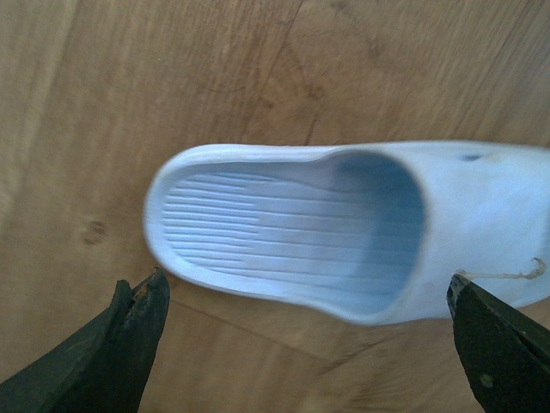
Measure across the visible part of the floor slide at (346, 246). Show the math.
Actual span: about 9.5 cm
Endpoints: (346, 145), (346, 320)
Span in the image = 320 - 145 = 175 px
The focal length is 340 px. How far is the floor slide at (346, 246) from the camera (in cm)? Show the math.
Depth = focal length * actual span / span in the image = 340 * 9.5 / 175 = 18.5 cm
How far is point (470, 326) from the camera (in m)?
0.087
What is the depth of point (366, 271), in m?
0.193
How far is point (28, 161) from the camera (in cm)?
19.2
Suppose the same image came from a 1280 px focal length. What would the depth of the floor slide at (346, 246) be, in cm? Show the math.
Depth = focal length * actual span / span in the image = 1280 * 9.5 / 175 = 69.5 cm
